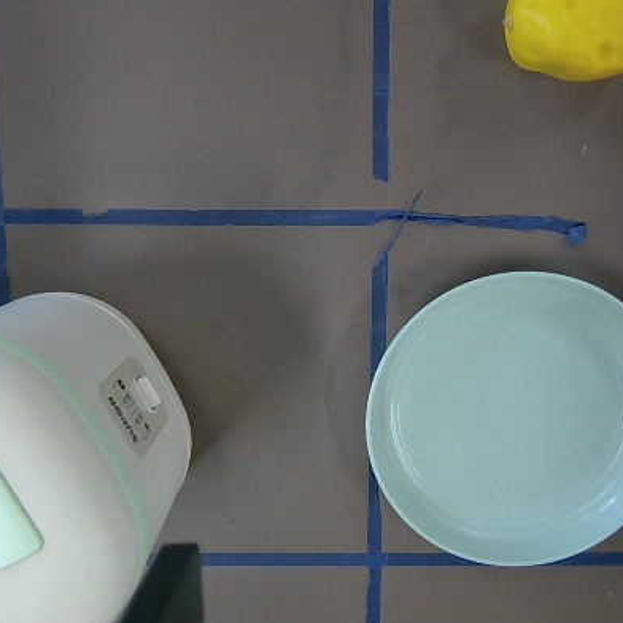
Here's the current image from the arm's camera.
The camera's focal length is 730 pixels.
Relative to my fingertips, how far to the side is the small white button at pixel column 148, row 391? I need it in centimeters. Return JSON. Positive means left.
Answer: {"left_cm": 13.5}
